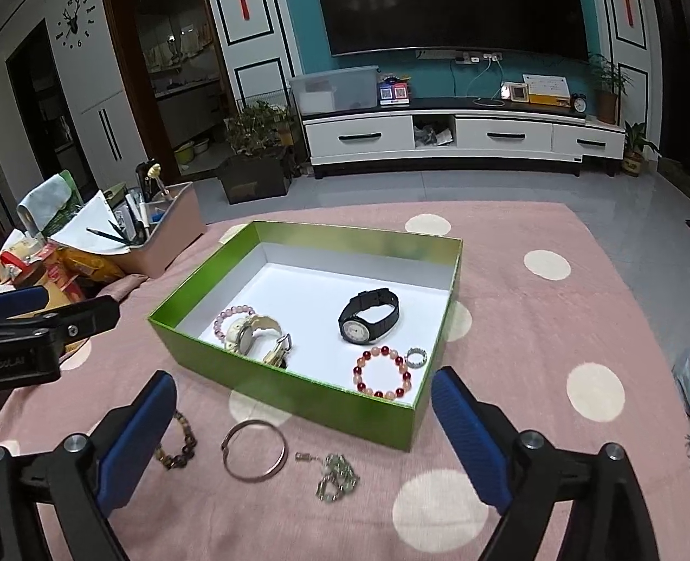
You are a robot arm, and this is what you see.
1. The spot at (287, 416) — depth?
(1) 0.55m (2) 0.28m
2
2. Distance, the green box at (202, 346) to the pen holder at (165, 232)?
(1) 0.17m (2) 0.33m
2
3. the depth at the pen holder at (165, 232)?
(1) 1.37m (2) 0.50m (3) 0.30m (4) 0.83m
2
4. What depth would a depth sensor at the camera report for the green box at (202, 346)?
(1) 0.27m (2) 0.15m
1
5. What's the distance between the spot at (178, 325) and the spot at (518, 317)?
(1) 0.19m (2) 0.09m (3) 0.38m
3
